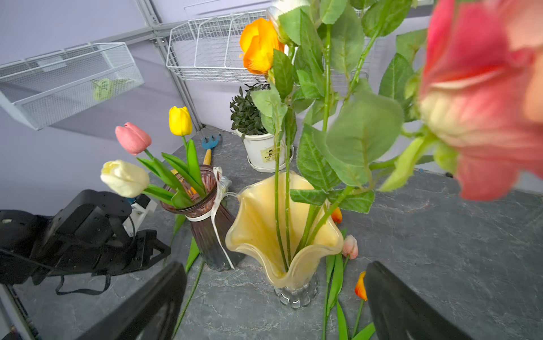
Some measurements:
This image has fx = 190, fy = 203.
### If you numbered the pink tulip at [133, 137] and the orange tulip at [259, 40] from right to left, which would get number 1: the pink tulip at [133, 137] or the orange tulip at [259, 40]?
The orange tulip.

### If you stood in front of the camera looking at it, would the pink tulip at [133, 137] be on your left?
No.

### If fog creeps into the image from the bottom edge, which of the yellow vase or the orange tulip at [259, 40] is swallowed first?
The yellow vase.

